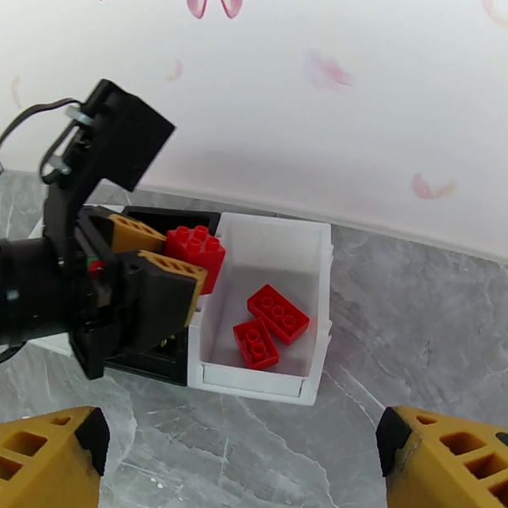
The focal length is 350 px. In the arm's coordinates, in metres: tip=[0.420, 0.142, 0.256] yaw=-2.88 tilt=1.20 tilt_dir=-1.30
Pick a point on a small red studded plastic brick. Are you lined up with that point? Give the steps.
Small red studded plastic brick: at (287, 322)
Going straight down, the gripper lands at: (252, 484)
Offset right in the picture ≈ 0.041 m
Offset up in the picture ≈ 0.167 m
Picture right, in the arm's axes = (cos(yaw), sin(yaw)) = (cos(-2.88), sin(-2.88)) = (-0.966, -0.259)
Picture up, in the arm's axes = (-sin(yaw), cos(yaw)) = (0.259, -0.966)
Move = offset right × picture right + offset up × picture up = 0.041 × (-0.966, -0.259) + 0.167 × (0.259, -0.966) = (0.004, -0.172) m
Target = tip + move = (0.420, 0.142) + (0.004, -0.172) = (0.424, -0.030) m
Length of the move = √(0.004² + (-0.172)²) = 0.172 m
Lined up (within 0.02 m)? 0.172 ≥ 0.02, so no
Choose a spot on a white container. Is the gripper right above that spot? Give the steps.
White container: at (285, 255)
Going straight down, the gripper lands at: (252, 484)
Offset right in the picture ≈ 0.044 m
Offset up in the picture ≈ 0.247 m
Picture right, in the arm's axes = (cos(yaw), sin(yaw)) = (cos(-2.88), sin(-2.88)) = (-0.966, -0.259)
Picture up, in the arm's axes = (-sin(yaw), cos(yaw)) = (0.259, -0.966)
Move = offset right × picture right + offset up × picture up = 0.044 × (-0.966, -0.259) + 0.247 × (0.259, -0.966) = (0.021, -0.250) m
Target = tip + move = (0.420, 0.142) + (0.021, -0.250) = (0.441, -0.108) m
Length of the move = √(0.021² + (-0.250)²) = 0.251 m
Lined up (within 0.02 m)? 0.251 ≥ 0.02, so no
